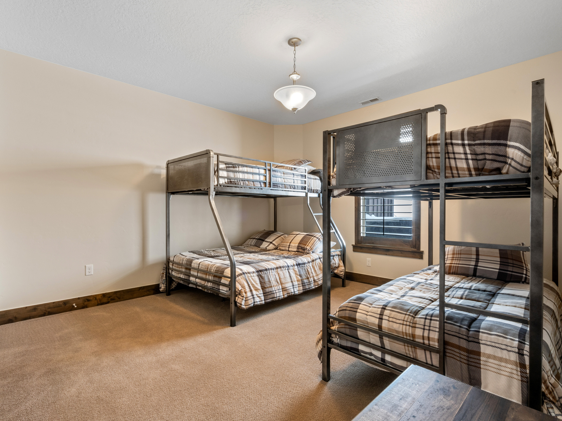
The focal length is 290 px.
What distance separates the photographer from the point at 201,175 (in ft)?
9.71

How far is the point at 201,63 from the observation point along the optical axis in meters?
2.89

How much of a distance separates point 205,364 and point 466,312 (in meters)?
1.59

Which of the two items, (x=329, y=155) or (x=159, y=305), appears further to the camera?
(x=159, y=305)

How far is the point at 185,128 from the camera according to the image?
3851mm

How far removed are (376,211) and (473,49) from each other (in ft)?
6.71

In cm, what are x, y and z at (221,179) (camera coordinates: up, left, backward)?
(32, 60, -296)

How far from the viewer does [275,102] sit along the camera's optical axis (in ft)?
12.9

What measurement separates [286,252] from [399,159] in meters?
2.62

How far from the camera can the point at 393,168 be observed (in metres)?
1.45

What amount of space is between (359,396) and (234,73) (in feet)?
9.94

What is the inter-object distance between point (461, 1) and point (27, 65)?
3708 millimetres

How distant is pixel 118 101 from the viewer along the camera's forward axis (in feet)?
10.8

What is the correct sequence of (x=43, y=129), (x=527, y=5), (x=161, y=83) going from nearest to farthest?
(x=527, y=5) → (x=43, y=129) → (x=161, y=83)

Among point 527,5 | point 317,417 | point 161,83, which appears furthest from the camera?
point 161,83

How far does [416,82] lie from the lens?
10.9 ft

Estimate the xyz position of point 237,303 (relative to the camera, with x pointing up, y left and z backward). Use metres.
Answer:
(-0.84, 0.39, -2.64)

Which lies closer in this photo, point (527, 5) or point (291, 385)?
point (291, 385)

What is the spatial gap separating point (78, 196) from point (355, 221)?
340cm

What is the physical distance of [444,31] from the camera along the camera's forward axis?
2379 mm

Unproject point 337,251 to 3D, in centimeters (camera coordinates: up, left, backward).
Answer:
(-56, -76, -395)

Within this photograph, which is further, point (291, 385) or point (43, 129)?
point (43, 129)

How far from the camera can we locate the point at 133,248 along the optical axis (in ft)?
11.2
